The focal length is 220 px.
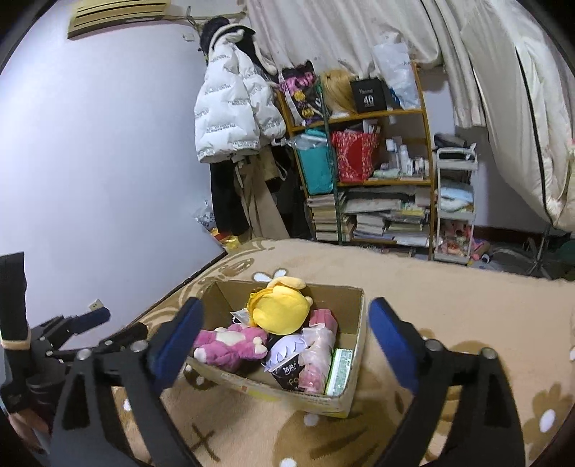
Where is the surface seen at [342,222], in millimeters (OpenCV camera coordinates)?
(282, -81, 1099)

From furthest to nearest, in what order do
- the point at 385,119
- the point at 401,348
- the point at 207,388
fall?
the point at 385,119, the point at 207,388, the point at 401,348

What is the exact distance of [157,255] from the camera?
45.26 inches

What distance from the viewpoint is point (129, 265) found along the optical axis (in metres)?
1.023

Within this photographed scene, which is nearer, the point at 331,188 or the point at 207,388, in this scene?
the point at 207,388

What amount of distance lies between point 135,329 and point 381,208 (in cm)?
109.4

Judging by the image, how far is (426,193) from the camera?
0.896 meters

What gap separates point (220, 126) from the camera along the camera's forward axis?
848 mm

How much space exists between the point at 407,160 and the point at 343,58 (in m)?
0.649

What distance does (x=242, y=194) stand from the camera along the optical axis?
1198 millimetres

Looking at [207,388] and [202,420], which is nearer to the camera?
[202,420]

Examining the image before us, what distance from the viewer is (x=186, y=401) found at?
264 mm

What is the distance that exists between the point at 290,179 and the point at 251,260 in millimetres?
767

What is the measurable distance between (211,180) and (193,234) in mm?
373

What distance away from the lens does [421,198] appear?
0.926 meters

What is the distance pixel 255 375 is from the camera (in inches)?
11.57

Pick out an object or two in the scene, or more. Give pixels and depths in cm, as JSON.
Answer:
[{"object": "pink plush", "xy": [229, 341], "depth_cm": 26.2}, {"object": "yellow plush", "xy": [280, 308], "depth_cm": 27.1}, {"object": "white trolley", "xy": [454, 204], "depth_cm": 75.4}]

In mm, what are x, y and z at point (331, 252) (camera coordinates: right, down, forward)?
(115, 35, 564)
